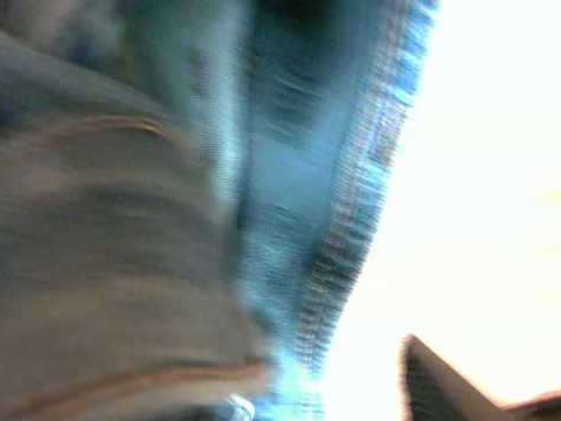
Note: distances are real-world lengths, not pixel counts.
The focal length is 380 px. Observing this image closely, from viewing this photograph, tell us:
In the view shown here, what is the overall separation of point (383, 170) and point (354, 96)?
1.63 inches

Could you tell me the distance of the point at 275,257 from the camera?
0.665 feet

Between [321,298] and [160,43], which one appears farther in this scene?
[321,298]

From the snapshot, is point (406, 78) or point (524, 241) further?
point (524, 241)

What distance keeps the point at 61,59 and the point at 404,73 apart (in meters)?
0.126

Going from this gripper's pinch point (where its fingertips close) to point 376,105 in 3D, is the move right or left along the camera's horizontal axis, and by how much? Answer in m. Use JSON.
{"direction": "right", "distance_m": 0.033}

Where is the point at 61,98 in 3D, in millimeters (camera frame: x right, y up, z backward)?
(-79, 40, -144)

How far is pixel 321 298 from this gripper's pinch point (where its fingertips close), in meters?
0.137

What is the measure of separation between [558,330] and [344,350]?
18.0cm

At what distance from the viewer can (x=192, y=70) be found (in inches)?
5.57

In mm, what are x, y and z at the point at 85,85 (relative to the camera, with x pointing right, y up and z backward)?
(-70, 45, -143)

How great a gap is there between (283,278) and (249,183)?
6.3 centimetres

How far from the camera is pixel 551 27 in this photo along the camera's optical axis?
0.469ft

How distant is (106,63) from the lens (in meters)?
0.140

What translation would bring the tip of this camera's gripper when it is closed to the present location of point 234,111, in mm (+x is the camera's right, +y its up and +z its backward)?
(-26, 73, -60)

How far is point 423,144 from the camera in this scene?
0.565ft

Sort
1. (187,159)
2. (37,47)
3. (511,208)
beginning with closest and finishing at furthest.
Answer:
1. (37,47)
2. (187,159)
3. (511,208)

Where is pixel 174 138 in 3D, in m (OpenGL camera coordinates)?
(-0.042, 0.029, -0.158)

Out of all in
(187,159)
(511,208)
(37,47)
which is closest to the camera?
(37,47)

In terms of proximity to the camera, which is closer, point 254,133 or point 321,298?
point 254,133

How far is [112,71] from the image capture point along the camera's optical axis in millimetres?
142

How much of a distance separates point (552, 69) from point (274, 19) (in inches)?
4.79

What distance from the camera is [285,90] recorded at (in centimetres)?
15.1

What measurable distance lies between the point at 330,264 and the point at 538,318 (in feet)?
0.616

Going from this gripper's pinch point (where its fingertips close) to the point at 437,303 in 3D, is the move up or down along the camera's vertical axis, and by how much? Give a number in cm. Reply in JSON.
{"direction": "down", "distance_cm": 2.9}

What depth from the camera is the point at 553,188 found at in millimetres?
195

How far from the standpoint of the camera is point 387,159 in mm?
174
